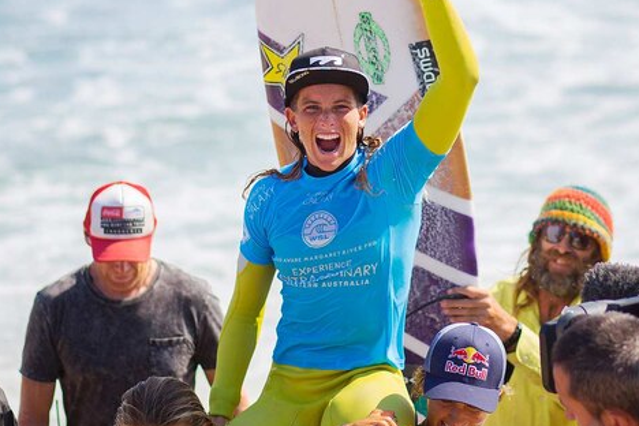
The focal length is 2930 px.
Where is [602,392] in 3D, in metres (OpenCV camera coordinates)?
(0.60, 0.38, 6.25)

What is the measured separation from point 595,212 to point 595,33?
17.7 meters

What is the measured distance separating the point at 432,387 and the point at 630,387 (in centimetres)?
157

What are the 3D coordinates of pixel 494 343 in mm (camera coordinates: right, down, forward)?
(469, 349, 7838)

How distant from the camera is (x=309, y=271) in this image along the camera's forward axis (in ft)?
27.8

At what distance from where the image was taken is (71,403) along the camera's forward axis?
1005 centimetres

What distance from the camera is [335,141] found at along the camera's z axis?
8.46 m

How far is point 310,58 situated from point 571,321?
2100 mm

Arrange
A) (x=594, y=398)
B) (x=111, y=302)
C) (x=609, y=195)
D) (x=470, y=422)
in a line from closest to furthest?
(x=594, y=398)
(x=470, y=422)
(x=111, y=302)
(x=609, y=195)

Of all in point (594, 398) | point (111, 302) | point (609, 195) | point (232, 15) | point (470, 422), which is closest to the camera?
point (594, 398)

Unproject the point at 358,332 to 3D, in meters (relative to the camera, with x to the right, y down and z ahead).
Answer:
(0.11, 0.34, 8.45)

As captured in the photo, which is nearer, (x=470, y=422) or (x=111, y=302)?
(x=470, y=422)

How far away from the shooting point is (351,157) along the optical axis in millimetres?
8600

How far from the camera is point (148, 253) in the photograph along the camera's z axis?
10.1 m

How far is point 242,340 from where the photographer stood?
8823 millimetres

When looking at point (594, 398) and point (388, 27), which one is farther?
point (388, 27)

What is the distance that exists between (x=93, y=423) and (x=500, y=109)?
14469 millimetres

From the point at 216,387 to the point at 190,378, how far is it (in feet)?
4.57

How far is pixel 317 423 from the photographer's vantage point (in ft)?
27.4

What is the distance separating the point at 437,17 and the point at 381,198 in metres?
0.55

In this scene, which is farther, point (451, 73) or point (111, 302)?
point (111, 302)

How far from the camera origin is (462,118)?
27.7 ft

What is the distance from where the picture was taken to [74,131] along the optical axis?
23.1 metres
